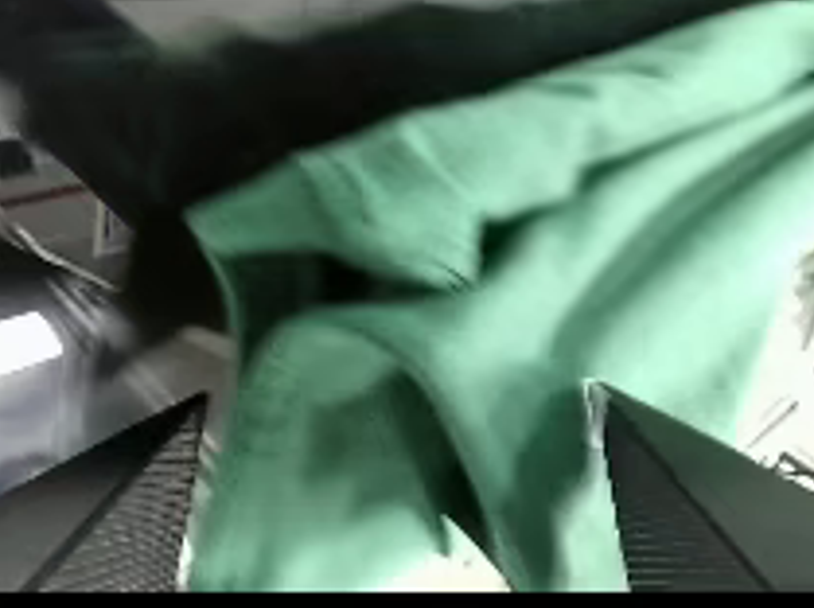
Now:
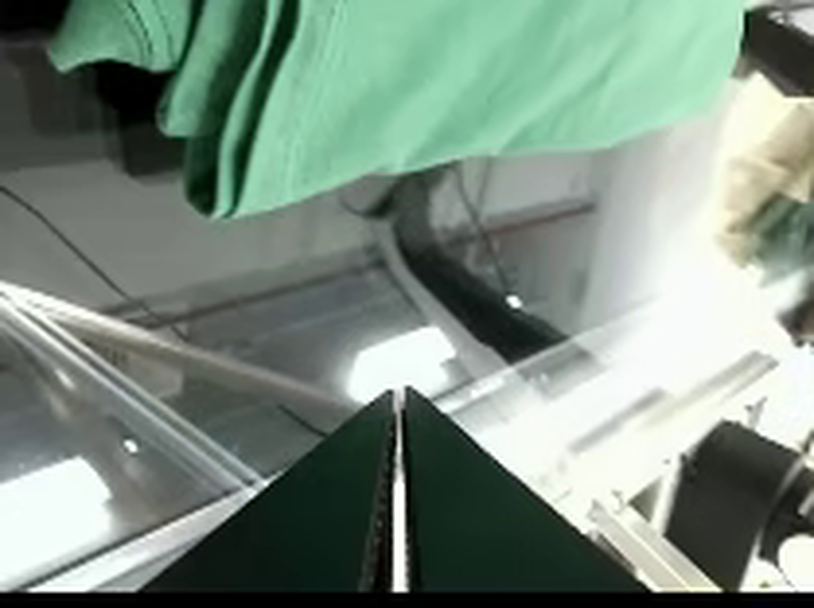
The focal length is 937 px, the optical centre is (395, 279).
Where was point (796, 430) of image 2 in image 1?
[800, 442]
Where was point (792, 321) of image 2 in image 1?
out of view
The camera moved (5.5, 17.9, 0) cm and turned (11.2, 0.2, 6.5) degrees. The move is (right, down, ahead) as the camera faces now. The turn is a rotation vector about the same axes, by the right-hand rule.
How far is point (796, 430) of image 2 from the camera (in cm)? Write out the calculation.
Same point in image 1: (800, 442)
Lens distortion: small
Corrected for the turn = (800, 442) rotated by (-11.2, -0.2, -6.5) degrees = (844, 589)
Disparity in y = 589 - 430 = 159 px
Pixels from centre = 589 - 279 = 310 px
Depth = (focal length · move down - pixels from centre · move ahead) / disparity = (937 · 17.9 - 310 · 0) / 159 = (16772.3 - 0) / 159 = 16772.3 / 159 = 105.5 cm
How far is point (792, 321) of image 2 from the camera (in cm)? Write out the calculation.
Same point in image 1: out of view, so can't triangulate
Depth ≈ 91.6 cm
